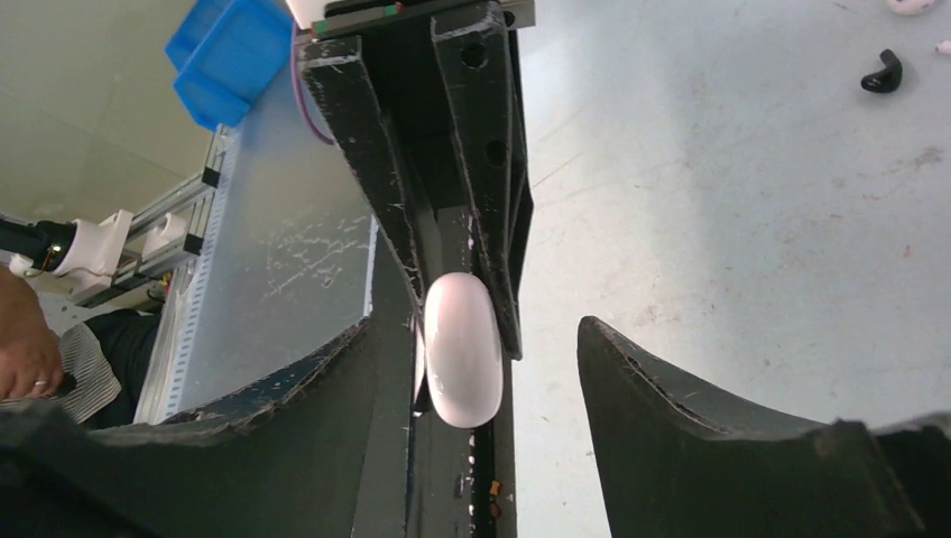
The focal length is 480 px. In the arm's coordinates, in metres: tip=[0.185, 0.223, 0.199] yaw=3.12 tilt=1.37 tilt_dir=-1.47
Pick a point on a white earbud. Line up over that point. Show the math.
White earbud: at (460, 330)
Spot straight below the gripper: (653, 413)
Offset right in the image: about -0.012 m
Offset up in the image: about 0.003 m
Image right, in the arm's axes = (cos(yaw), sin(yaw)) = (cos(3.12), sin(3.12)) = (-1.000, 0.022)
Image up, in the arm's axes = (-sin(yaw), cos(yaw)) = (-0.022, -1.000)
Move = offset right * image right + offset up * image up = -0.012 * (-1.000, 0.022) + 0.003 * (-0.022, -1.000) = (0.012, -0.003) m
Goal = tip + move = (0.185, 0.223) + (0.012, -0.003) = (0.197, 0.220) m
Length of the move = sqrt(0.012^2 + (-0.003)^2) = 0.012 m
Lined up to begin with (within 0.02 m)? 0.012 < 0.02, so yes
